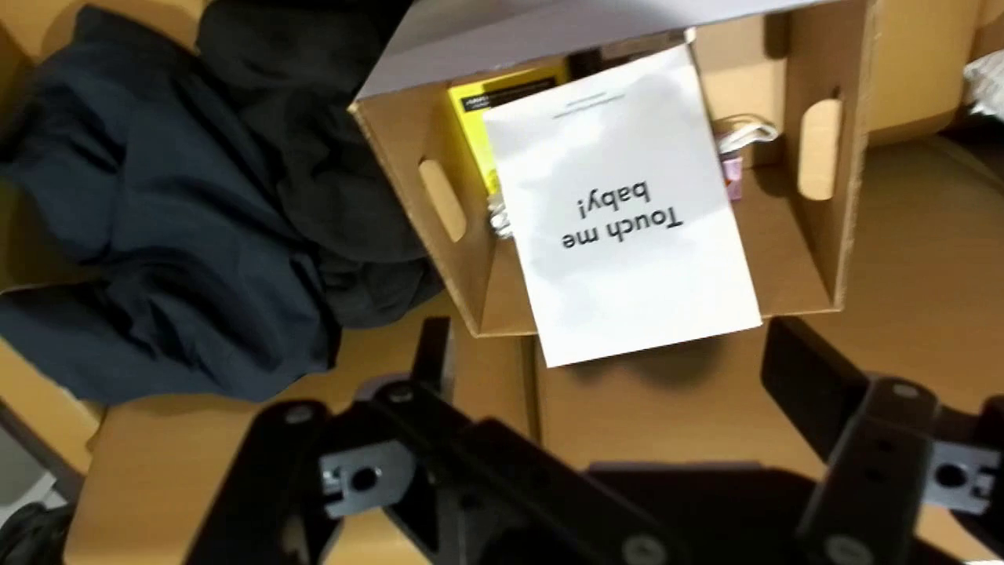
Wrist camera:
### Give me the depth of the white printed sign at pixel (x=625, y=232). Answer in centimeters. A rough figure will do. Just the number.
63

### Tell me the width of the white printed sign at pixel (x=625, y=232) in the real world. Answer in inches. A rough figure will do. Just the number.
9

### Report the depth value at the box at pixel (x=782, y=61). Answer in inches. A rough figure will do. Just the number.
26

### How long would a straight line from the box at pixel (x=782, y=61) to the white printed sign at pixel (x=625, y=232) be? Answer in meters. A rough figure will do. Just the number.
0.27

